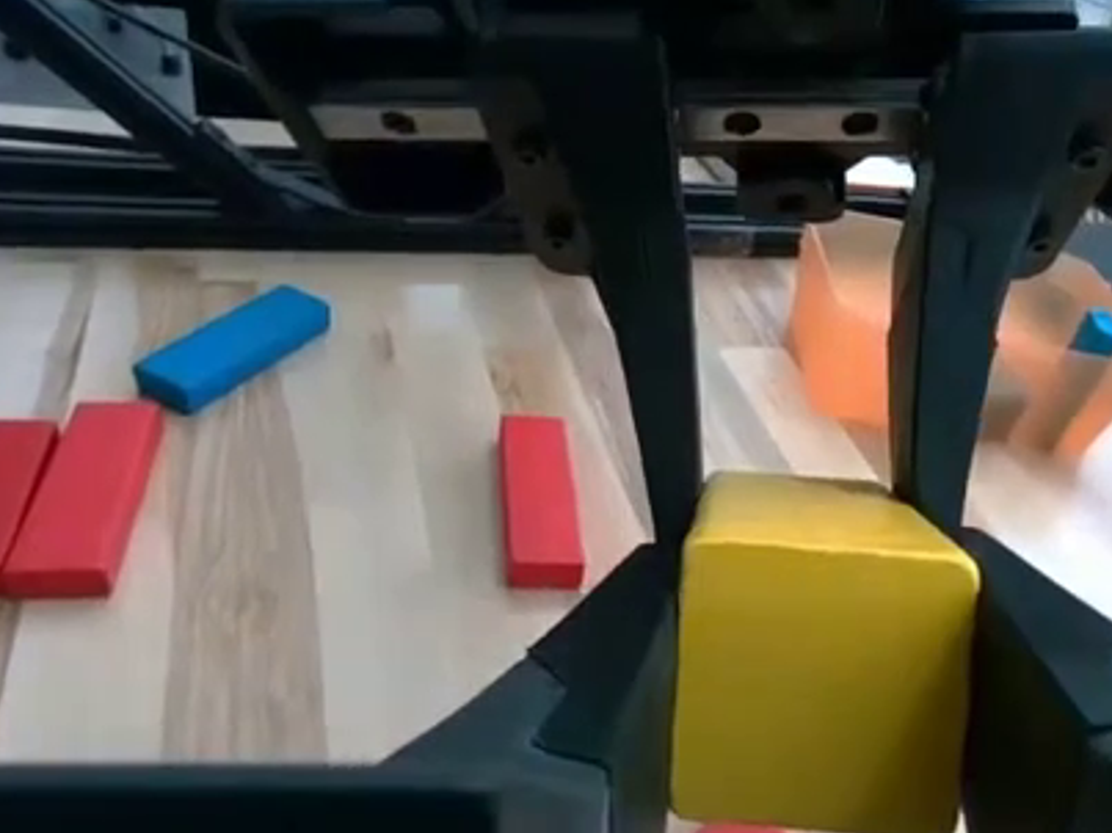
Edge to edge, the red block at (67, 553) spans 4 centimeters.
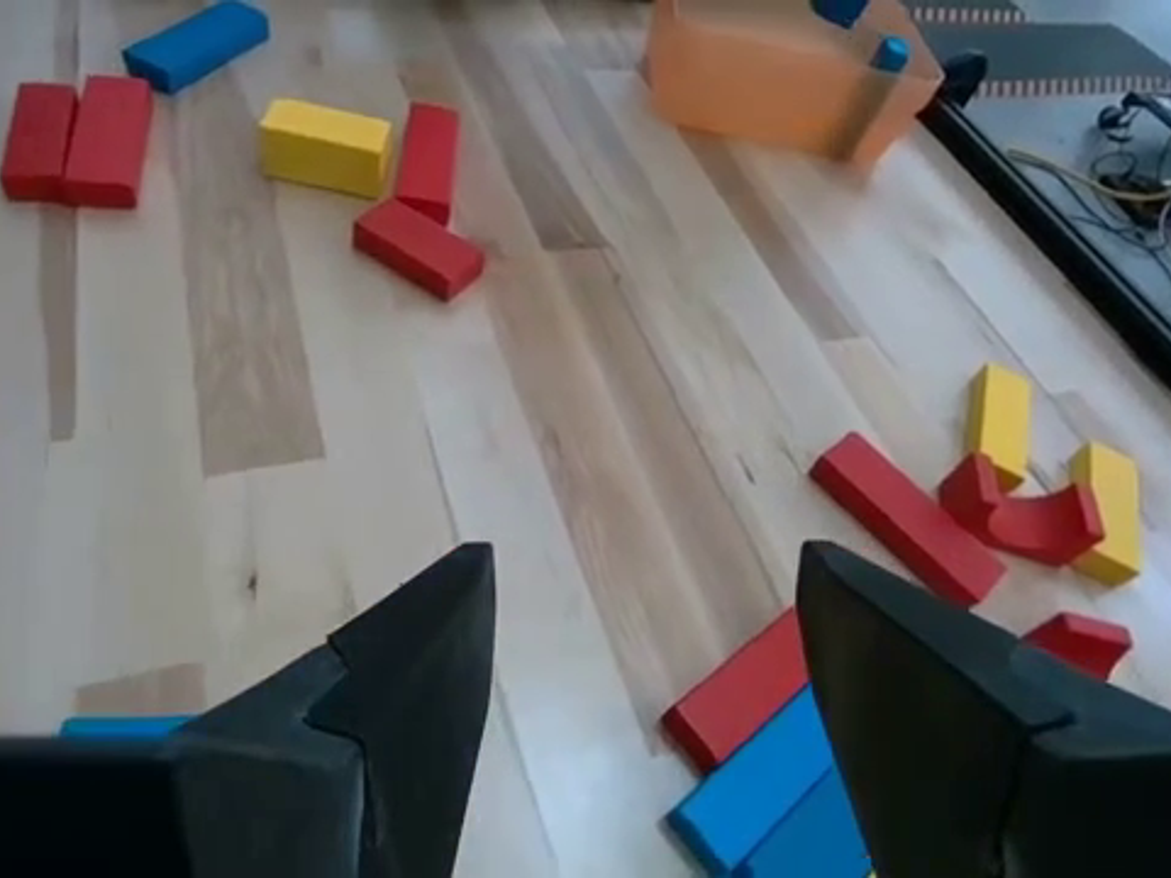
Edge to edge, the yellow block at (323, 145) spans 4 centimeters.
